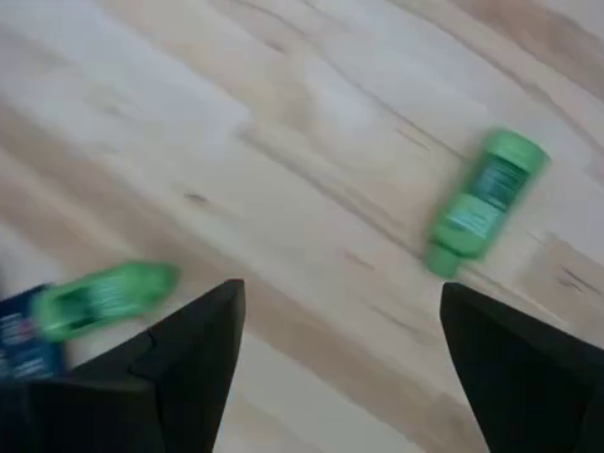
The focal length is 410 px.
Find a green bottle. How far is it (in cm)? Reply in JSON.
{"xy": [510, 164], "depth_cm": 24.9}
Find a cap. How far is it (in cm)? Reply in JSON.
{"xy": [443, 262], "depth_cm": 26.6}
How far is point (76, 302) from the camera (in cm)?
27.9
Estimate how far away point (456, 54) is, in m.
0.271
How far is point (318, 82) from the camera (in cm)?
28.0
